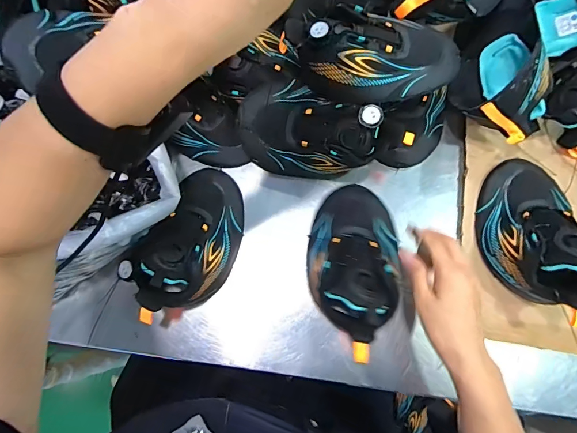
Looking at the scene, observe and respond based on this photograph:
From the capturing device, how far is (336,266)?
42.2 centimetres

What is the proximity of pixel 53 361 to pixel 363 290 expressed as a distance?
661 mm

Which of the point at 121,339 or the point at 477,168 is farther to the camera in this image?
the point at 477,168

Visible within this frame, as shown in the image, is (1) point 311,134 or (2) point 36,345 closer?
(2) point 36,345

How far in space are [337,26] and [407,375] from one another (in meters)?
0.42

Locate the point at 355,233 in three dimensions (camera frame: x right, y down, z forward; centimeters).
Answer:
(8.3, 2.1, 46.4)

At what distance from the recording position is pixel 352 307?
39.2cm

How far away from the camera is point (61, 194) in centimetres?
24.0

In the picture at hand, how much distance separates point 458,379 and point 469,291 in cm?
8.2

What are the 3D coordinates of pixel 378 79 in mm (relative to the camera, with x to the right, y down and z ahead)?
(102, -156, 420)

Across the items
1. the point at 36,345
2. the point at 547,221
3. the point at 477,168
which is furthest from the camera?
the point at 477,168

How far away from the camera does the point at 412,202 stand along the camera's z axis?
50.8cm

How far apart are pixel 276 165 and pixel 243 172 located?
48mm

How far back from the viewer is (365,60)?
410mm

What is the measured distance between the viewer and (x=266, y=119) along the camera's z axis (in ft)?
1.52

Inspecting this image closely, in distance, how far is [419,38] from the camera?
43.3 centimetres

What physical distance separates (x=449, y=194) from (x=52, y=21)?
504 mm

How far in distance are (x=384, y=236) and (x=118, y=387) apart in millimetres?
483

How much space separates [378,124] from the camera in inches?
16.74

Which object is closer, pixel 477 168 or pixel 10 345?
pixel 10 345

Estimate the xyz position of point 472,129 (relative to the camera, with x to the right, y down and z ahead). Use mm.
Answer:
(257, -122, 519)

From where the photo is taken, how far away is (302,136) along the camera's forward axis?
458mm

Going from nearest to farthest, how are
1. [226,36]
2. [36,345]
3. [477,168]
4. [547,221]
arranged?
[226,36] → [36,345] → [547,221] → [477,168]
